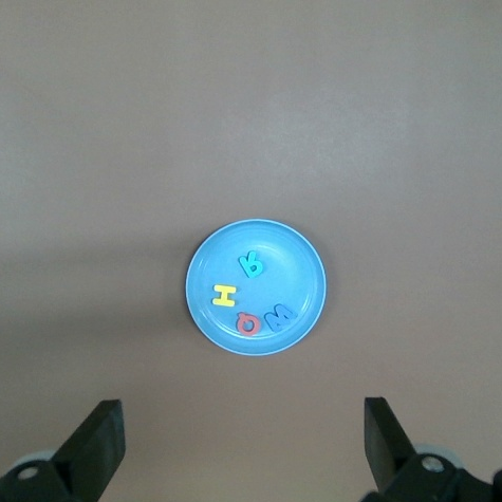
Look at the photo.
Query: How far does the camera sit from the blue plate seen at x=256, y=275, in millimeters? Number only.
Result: 590
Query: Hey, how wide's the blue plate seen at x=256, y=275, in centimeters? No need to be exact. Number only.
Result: 20
